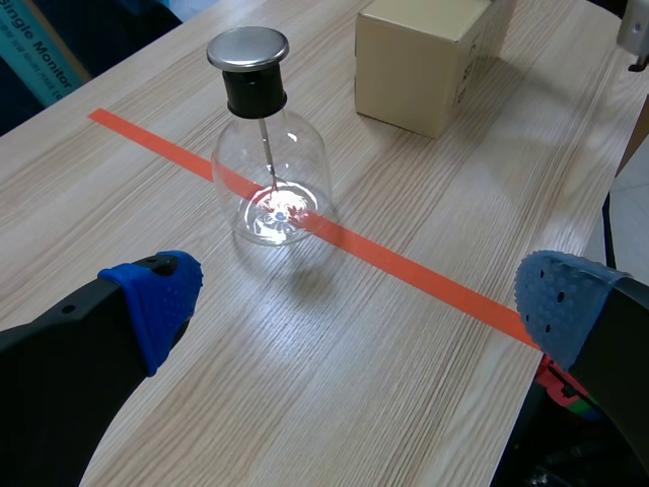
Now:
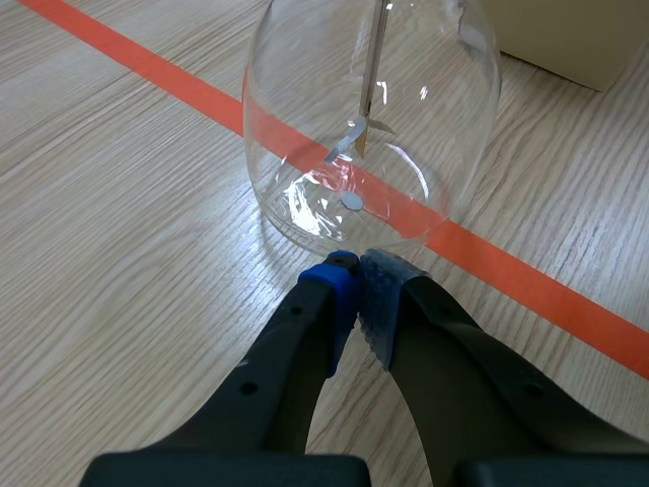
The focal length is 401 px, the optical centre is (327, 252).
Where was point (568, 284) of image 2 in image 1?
[390, 249]
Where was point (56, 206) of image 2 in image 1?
[128, 233]
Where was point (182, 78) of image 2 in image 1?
[188, 157]
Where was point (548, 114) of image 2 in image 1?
[399, 156]
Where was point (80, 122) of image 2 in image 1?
[135, 188]
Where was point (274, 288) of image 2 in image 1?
[238, 263]
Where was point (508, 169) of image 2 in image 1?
[369, 191]
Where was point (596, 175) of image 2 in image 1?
[420, 189]
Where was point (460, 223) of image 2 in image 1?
[337, 223]
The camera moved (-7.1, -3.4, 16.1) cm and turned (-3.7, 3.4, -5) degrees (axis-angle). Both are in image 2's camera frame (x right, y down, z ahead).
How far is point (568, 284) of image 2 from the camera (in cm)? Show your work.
Match in image 1: (390, 249)
Lens distortion: small
With the camera's turn undone = (390, 249) rotated by (3.7, -3.4, 5) degrees = (367, 228)
Disparity in x = 367 − 568 = -201 px
Pixels from centre = 367 − 327 = 40 px
Depth = (focal length × move right − pixels from centre × move ahead) / disparity = (401 × (-7.1) − 40 × 16.1) / (-201) = (-2847.1 − 644) / (-201) = -3491.1 / (-201) = 17.4 cm
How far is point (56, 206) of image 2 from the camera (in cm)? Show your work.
Match in image 1: (128, 233)
Lens distortion: small
With the camera's turn undone = (128, 233) rotated by (3.7, -3.4, 5) degrees = (100, 187)
Disparity in x = 100 − 56 = 44 px
Pixels from centre = 100 − 327 = -227 px
Depth = (focal length × move right − pixels from centre × move ahead) / disparity = (401 × (-7.1) − (-227) × 16.1) / 44 = (-2847.1 − (-3654.7)) / 44 = 807.6 / 44 = 18.4 cm
